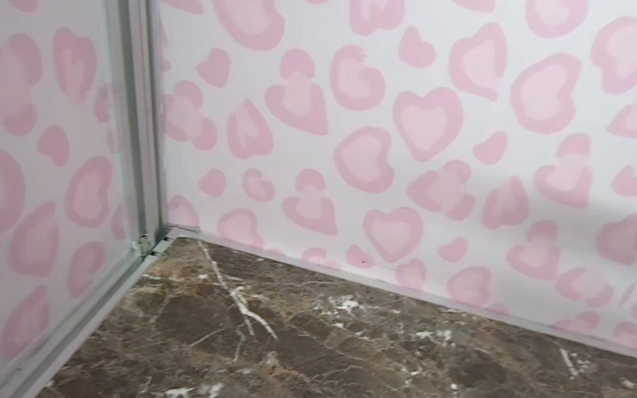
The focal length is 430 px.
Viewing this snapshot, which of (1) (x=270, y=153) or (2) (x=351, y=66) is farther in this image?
(1) (x=270, y=153)

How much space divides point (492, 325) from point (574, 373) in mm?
104

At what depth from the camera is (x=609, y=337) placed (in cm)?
50.8

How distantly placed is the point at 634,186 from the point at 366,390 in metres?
0.356

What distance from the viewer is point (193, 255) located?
515 mm

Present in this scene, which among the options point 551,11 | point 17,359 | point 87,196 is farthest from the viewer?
point 87,196

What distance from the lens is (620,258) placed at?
1.527 feet

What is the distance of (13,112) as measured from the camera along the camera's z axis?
38.3 cm

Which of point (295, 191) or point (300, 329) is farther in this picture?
point (295, 191)

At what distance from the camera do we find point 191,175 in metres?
0.552

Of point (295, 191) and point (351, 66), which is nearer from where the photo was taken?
point (351, 66)

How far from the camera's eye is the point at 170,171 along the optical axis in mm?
556

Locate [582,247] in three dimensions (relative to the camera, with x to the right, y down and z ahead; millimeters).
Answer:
(315, 53, 472)

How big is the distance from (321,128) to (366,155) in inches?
2.19

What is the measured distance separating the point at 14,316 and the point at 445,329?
0.415 meters

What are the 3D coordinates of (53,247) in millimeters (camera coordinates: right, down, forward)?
(-245, 47, 449)

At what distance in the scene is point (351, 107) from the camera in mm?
472

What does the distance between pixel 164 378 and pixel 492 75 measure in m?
0.400

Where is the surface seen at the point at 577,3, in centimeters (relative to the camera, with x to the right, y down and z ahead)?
(23.7, -16.5, 38.8)

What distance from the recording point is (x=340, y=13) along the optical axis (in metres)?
0.439

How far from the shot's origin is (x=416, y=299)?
502mm

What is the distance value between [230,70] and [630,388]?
548 mm

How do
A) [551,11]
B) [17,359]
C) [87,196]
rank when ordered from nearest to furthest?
1. [551,11]
2. [17,359]
3. [87,196]
